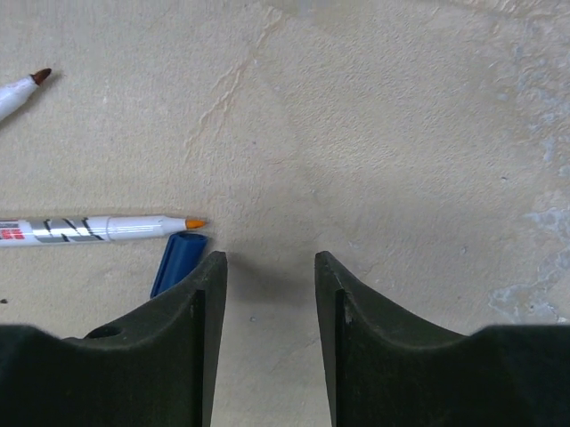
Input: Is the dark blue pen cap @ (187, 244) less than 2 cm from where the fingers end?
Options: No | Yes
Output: No
